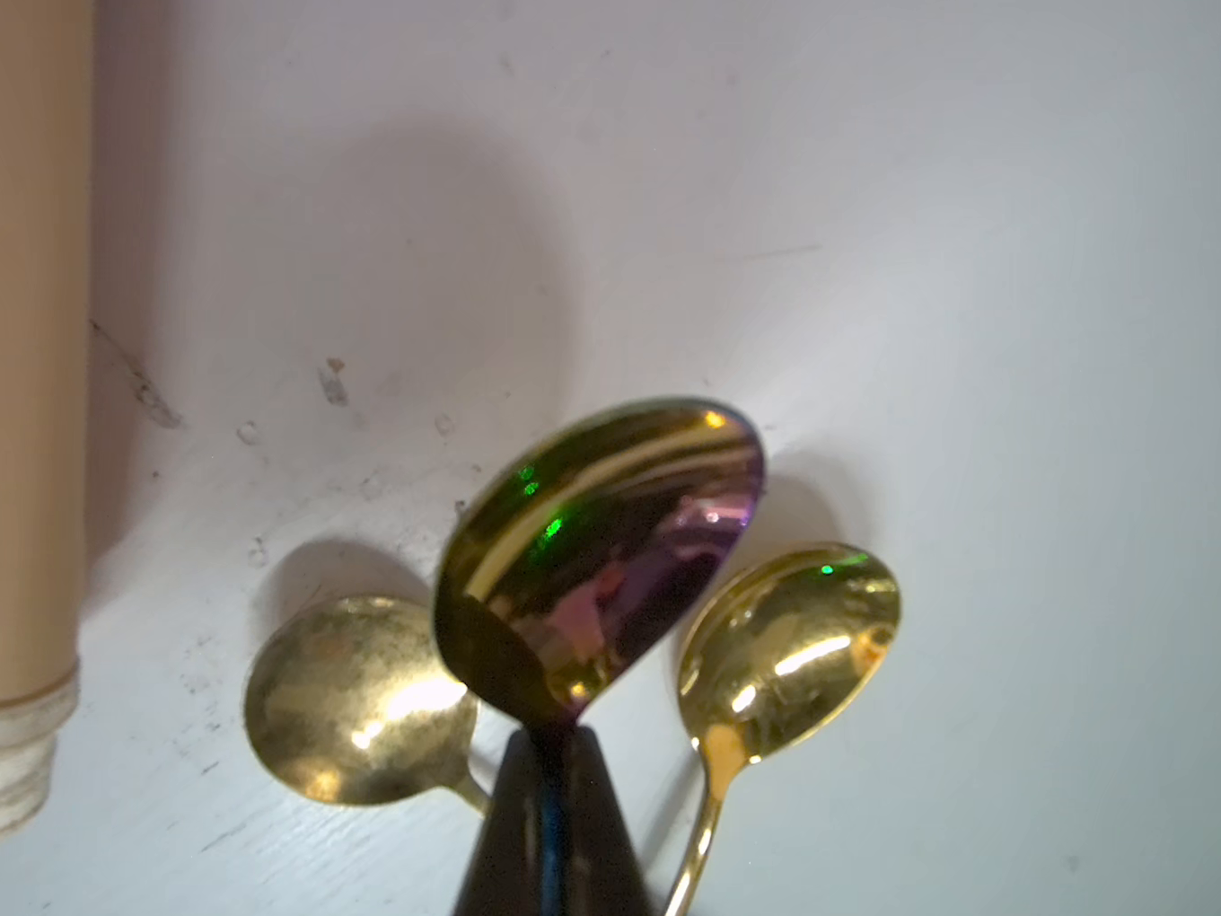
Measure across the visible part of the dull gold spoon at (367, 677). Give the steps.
Physical size ≈ 4.0 cm
Edge pixels: (363, 806), (370, 594)
Size in pixels = sqrt((370 - 363)^2 + (806 - 594)^2) = 212 px
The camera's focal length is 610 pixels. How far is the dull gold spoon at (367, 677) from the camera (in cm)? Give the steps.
Depth = focal length * physical size / size in pixels = 610 * 4.0 / 212 = 11.5 cm
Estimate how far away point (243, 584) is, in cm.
11.4
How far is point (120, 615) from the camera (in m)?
0.112
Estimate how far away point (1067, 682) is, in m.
0.140
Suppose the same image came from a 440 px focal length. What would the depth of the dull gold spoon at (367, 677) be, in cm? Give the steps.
Depth = focal length * physical size / size in pixels = 440 * 4.0 / 212 = 8.3 cm
